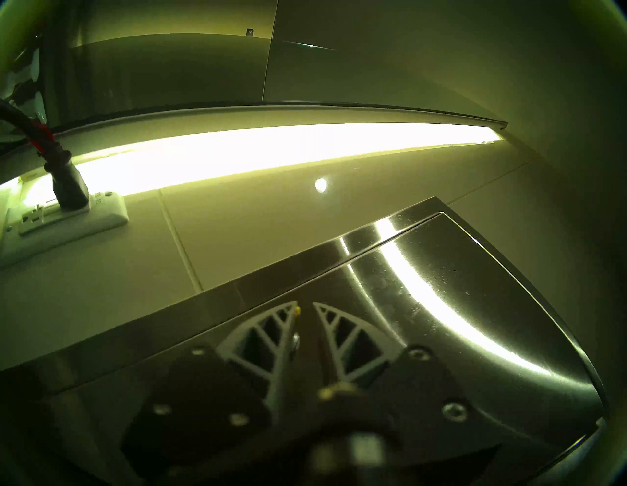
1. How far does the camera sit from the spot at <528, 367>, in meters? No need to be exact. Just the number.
0.16
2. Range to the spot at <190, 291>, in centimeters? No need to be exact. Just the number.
15
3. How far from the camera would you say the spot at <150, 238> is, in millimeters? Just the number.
170
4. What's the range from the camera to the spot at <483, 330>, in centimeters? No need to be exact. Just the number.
18
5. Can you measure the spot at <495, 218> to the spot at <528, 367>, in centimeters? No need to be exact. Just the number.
24
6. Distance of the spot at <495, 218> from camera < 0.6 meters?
yes
